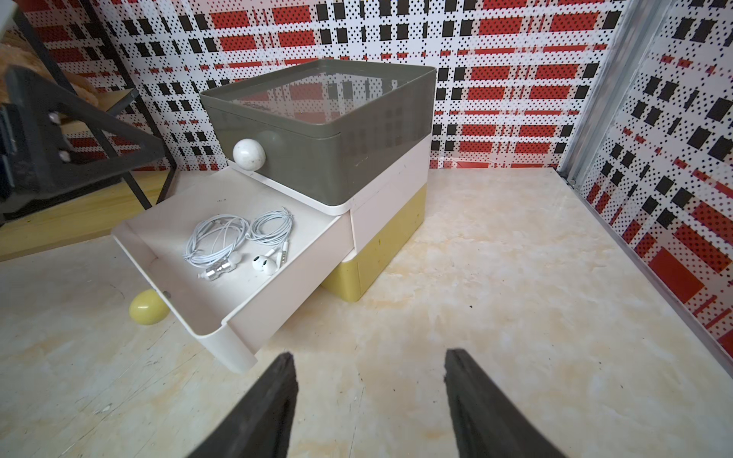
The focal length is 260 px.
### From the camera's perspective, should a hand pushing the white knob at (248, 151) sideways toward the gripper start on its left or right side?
Left

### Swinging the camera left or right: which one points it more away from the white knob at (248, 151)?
Right

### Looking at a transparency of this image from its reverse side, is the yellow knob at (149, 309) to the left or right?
Right

